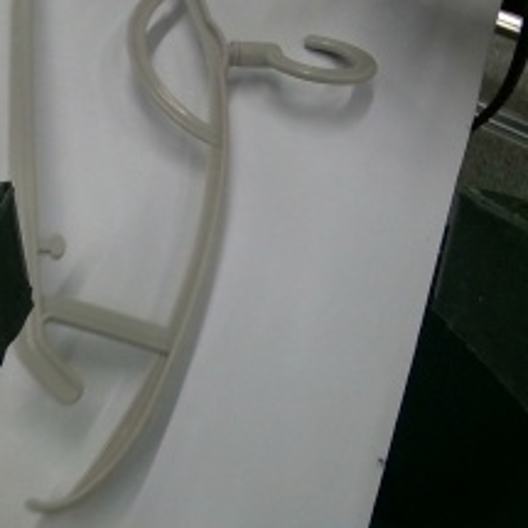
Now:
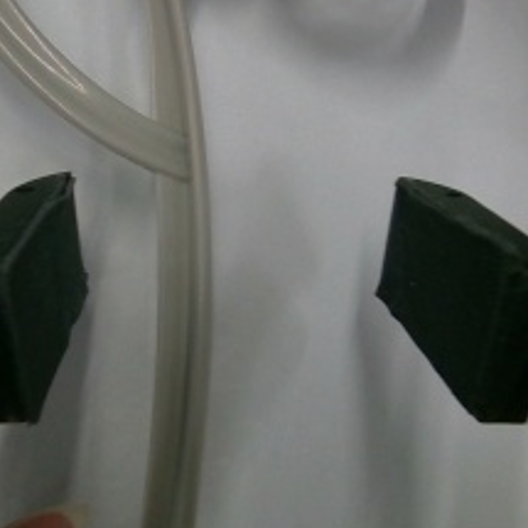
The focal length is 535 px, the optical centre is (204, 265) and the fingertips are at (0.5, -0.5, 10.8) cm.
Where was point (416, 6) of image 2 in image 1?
[348, 92]
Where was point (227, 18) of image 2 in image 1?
[248, 98]
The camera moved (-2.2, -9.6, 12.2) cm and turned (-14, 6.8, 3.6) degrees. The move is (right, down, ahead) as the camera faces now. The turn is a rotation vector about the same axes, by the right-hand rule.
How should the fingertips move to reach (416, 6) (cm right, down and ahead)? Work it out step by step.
In image 1: (348, 92)
Lens distortion: small
Without the rotation = (348, 92) rotated by (14, -6.8, -3.6) degrees = (278, -69)
Shift in x = 278 - 416 = -138 px
Pixels from centre = 278 - 204 = 74 px
Depth = (focal length * move right - pixels from centre * move ahead) / shift = (535 * (-2.2) - 74 * 12.2) / (-138) = (-1177 - 902.8) / (-138) = -2079.8 / (-138) = 15.1 cm
Right of the camera = (x - centre x) * depth / focal length = (416 - 204) * 15.1 / 535 = 6.0 cm
Down from the camera = (y - centre y) * depth / focal length = (6 - 265) * 15.1 / 535 = -7.3 cm
Offset = (right, down, depth) - fingertips = (6.0, -7.3, 15.1) - (0.5, -0.5, 10.8) = (5.5, -6.8, 4.3) cm
Between the fingers? no
